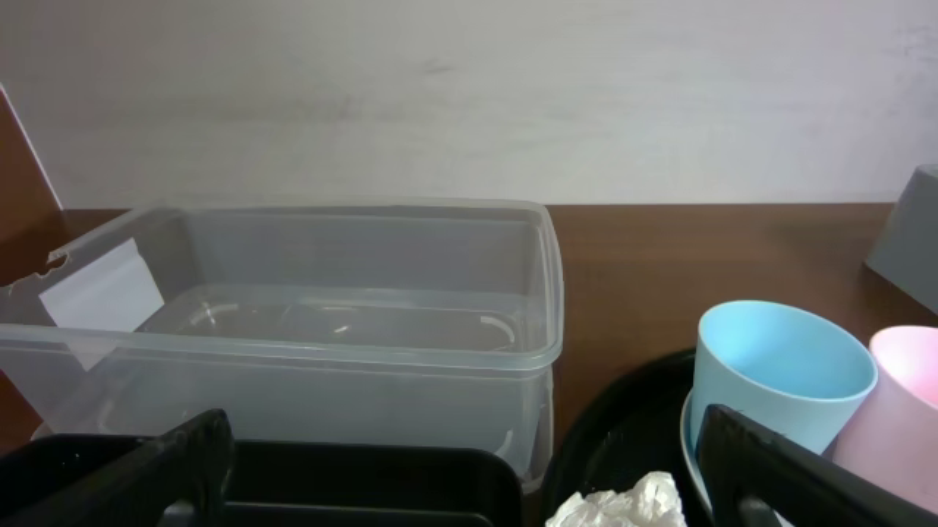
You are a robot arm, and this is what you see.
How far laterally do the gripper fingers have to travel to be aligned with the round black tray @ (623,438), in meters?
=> 0.097 metres right
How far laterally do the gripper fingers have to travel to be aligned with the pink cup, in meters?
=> 0.199 metres right
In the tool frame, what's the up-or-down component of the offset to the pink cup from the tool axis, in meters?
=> 0.102 metres down
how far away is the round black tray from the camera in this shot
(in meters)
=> ~0.298 metres
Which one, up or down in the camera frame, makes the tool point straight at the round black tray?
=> Down
